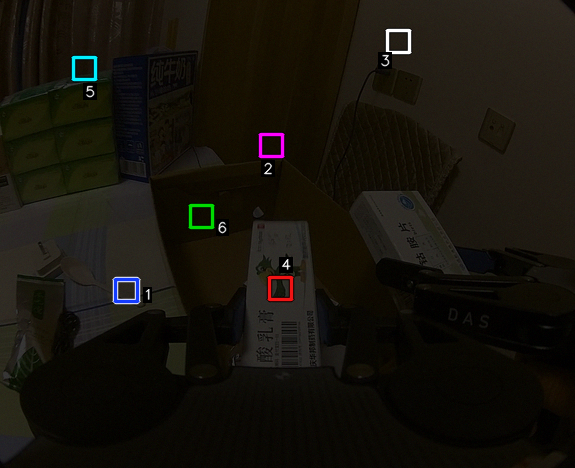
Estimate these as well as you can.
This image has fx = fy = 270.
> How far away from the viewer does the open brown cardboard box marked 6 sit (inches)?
16.0 inches
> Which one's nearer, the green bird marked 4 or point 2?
the green bird marked 4
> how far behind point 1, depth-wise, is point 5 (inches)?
22.3 inches
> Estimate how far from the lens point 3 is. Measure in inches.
24.2 inches
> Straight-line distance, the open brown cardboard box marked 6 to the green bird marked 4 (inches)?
11.6 inches
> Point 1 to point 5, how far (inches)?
52.0 inches
